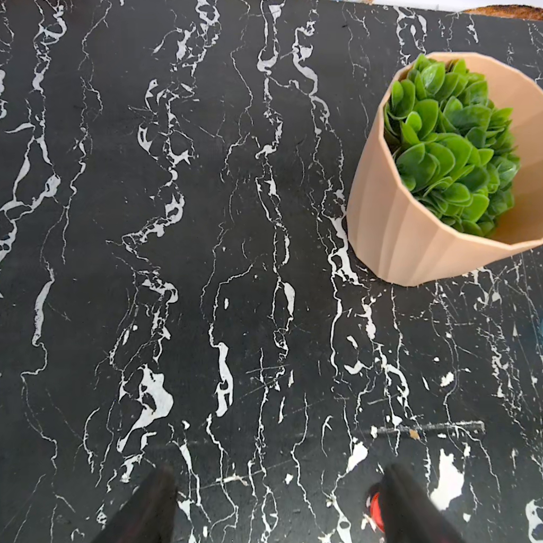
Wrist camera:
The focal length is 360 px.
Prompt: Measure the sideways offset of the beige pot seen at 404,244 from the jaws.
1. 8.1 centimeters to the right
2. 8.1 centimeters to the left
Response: 1

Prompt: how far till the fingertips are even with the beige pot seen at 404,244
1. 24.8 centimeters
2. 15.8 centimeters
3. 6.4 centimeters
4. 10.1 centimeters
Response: 2

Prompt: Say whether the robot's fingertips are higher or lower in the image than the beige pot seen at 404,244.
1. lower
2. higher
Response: 1

